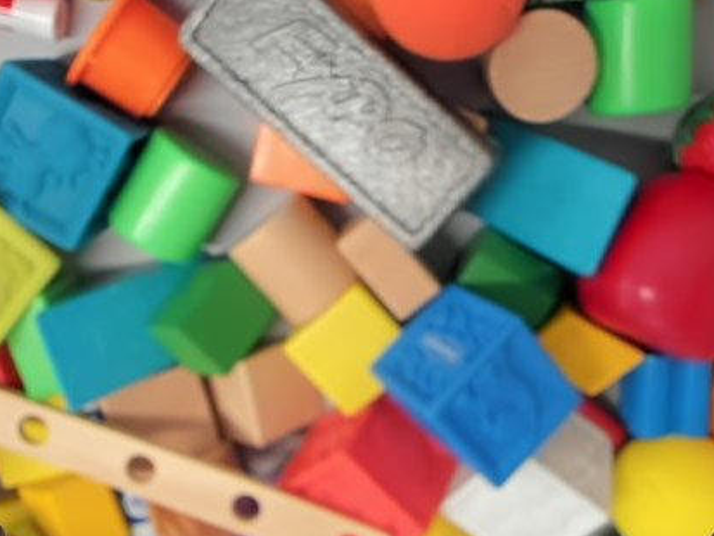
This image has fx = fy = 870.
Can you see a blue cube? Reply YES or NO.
YES
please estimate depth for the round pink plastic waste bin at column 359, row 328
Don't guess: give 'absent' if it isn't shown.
absent
